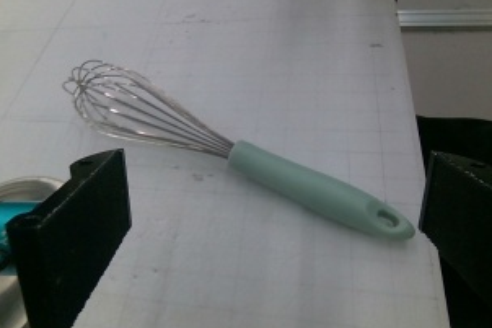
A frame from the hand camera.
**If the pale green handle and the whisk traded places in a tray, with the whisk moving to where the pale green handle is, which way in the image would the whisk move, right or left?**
right

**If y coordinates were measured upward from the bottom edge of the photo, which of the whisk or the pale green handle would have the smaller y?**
the pale green handle

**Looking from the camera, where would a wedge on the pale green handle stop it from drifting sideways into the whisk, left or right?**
left

